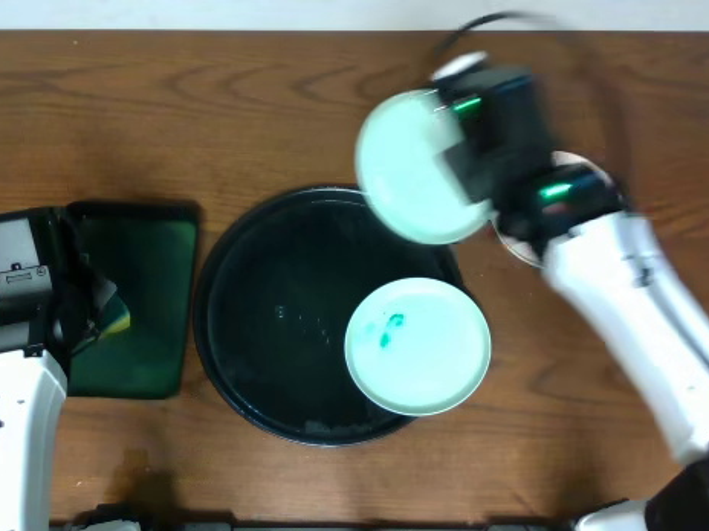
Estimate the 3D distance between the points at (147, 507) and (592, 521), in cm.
44.5
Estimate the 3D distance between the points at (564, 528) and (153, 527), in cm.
41.9
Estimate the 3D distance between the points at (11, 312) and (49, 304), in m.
0.028
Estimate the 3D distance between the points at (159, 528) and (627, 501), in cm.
47.9
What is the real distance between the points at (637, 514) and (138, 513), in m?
0.457
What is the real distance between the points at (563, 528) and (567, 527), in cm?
1.7
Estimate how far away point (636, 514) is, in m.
0.556
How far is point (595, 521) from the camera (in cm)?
65.2
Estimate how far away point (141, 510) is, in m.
0.709
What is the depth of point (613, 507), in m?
0.693
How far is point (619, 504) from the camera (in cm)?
69.3
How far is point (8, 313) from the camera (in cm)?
54.0
